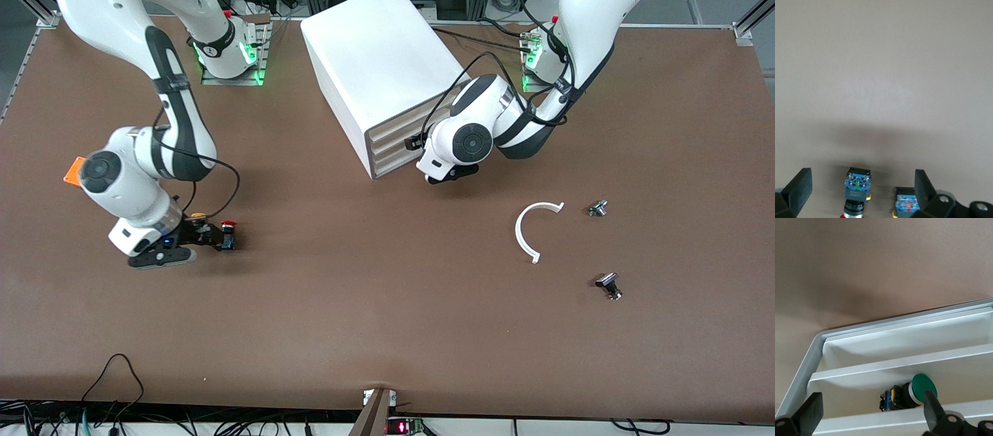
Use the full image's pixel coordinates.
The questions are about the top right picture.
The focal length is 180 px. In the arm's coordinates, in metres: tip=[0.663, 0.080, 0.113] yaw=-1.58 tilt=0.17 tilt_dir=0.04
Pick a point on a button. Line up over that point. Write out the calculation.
Button: pixel (857, 186)
Where the gripper would land: (869, 150)
Error right in the picture ~ -0.018 m
Error up in the picture ~ -0.046 m
Picture right, in the arm's axes = (cos(yaw), sin(yaw)) = (cos(-1.58), sin(-1.58)) = (-0.009, -1.000)
Picture up, in the arm's axes = (-sin(yaw), cos(yaw)) = (1.000, -0.009)
Move = error right * picture right + error up * picture up = -0.018 * (-0.009, -1.000) + (-0.046) * (1.000, -0.009) = (-0.046, 0.018) m
Target = tip + move = (0.663, 0.080) + (-0.046, 0.018) = (0.617, 0.098) m
Distance to move = sqrt((-0.046)**2 + 0.018**2) = 0.049 m
Lined up before the move (within 0.02 m)? 0.049 >= 0.02, so no
